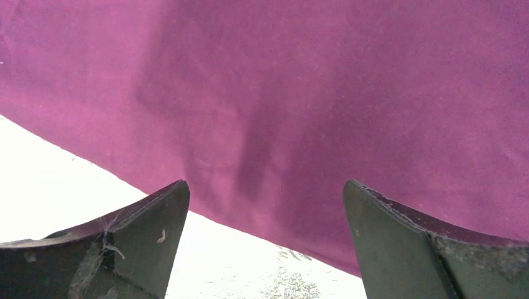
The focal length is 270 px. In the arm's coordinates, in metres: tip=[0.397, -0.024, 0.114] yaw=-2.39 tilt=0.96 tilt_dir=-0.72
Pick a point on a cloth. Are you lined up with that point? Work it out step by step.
Cloth: at (265, 99)
Where the gripper would land if lowered straight down: (283, 181)
Gap right in the image: about -0.016 m
Gap up in the image: about 0.079 m
Image right, in the arm's axes = (cos(yaw), sin(yaw)) = (cos(-2.39), sin(-2.39)) = (-0.731, -0.683)
Image up, in the arm's axes = (-sin(yaw), cos(yaw)) = (0.683, -0.731)
Move = gap right * image right + gap up * image up = -0.016 * (-0.731, -0.683) + 0.079 * (0.683, -0.731) = (0.066, -0.047) m
Goal = tip + move = (0.397, -0.024) + (0.066, -0.047) = (0.463, -0.071) m
Length of the move = sqrt(0.066^2 + (-0.047)^2) = 0.081 m
Lined up (within 0.02 m)? 0.081 >= 0.02, so no
